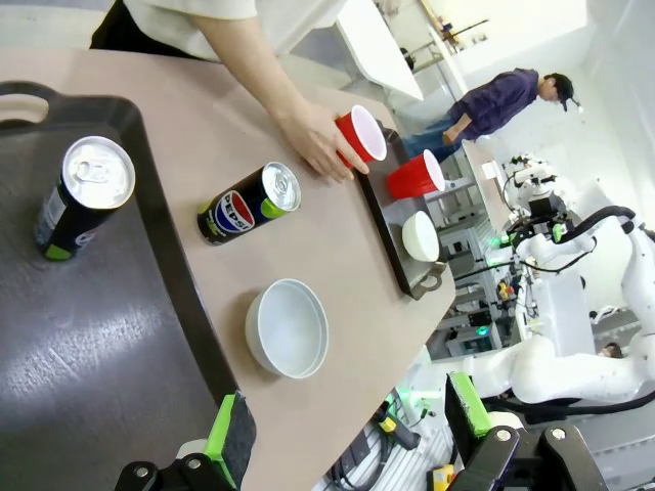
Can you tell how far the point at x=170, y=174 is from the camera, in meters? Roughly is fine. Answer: 0.39 meters from the camera.
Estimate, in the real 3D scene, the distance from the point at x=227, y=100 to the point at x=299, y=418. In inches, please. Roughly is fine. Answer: I'd say 18 inches.
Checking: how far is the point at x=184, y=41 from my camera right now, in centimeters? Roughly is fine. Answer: 44 centimeters, roughly.
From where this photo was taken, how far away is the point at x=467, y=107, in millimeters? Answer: About 2115 millimeters.
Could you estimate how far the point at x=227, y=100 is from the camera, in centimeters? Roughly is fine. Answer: About 50 centimeters from the camera.
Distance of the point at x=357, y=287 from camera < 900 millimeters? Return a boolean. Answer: True
